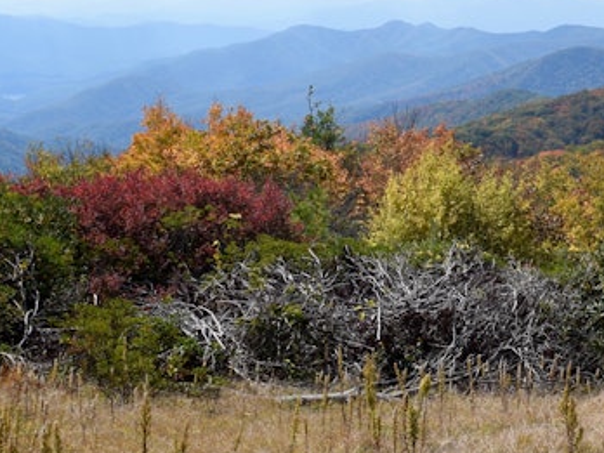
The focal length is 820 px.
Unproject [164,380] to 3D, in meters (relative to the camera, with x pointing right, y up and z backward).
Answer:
(-1.44, -1.68, -10.25)

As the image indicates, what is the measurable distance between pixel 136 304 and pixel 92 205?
7.60 ft

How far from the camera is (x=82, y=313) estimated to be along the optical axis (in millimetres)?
10439

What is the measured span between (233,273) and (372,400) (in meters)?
5.87

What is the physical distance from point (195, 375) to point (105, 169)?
603 inches

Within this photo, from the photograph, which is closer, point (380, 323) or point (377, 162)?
point (380, 323)

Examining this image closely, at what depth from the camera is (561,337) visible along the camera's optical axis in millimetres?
10314

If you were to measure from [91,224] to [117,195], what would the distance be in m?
0.73

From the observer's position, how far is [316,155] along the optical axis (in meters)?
27.8

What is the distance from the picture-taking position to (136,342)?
9904 mm

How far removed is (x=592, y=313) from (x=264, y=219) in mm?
6152

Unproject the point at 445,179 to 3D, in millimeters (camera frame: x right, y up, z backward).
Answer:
(2772, 880, -15916)

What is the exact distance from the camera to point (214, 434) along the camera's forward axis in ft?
25.9

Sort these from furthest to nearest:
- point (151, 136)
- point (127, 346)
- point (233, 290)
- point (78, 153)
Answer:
point (78, 153) > point (151, 136) > point (233, 290) > point (127, 346)

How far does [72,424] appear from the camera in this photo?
824 cm

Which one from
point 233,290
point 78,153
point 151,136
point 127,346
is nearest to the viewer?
point 127,346

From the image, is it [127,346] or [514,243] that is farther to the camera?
[514,243]

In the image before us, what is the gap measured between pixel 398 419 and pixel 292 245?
566cm

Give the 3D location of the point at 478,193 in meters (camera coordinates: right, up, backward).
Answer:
(3.40, 0.60, -15.80)

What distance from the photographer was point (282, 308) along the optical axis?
10951mm

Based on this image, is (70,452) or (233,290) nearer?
(70,452)

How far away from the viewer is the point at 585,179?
2408 cm

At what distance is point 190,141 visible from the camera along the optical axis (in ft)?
80.4
